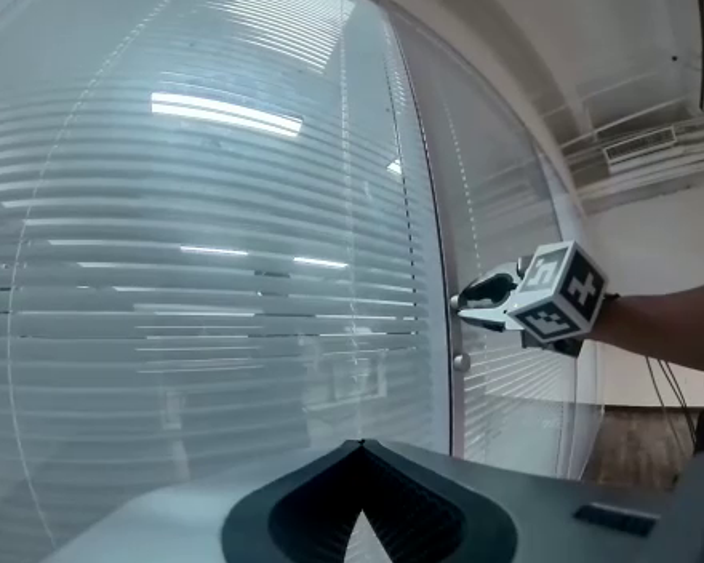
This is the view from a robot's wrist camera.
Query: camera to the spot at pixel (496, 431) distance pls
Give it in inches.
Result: About 14.8 inches.
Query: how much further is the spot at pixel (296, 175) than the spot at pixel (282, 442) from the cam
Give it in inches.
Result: About 3.3 inches.
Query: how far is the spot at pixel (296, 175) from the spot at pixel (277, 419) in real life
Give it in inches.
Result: About 10.3 inches.
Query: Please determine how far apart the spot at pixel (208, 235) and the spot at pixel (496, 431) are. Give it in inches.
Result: About 22.3 inches.
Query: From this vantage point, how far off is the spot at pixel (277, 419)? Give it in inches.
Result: About 7.7 inches.
